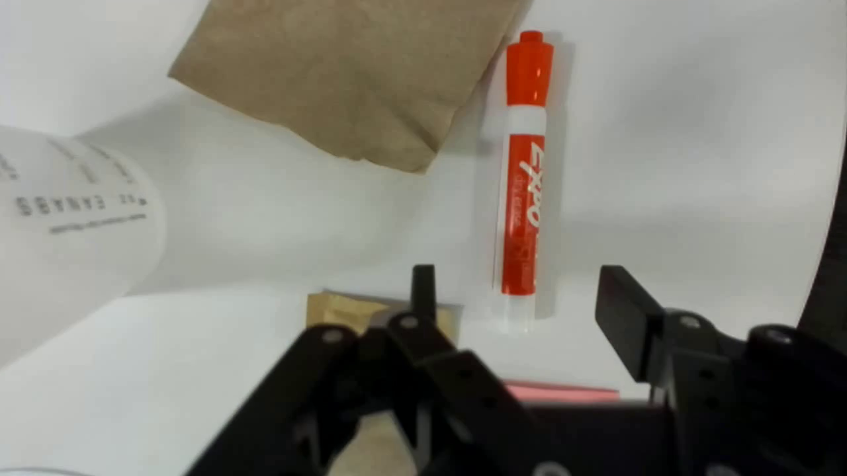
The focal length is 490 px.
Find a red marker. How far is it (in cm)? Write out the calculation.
Location: (527, 53)
Opposite edges: (510, 323), (531, 31)
Span in the image = √((531 - 510)² + (323 - 31)²) = 293 px
Actual span ≈ 11.9 cm
Depth = focal length · actual span / span in the image = 490 · 11.9 / 293 = 19.9 cm
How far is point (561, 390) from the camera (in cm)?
21.8
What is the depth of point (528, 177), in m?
0.191
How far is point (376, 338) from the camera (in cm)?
12.4
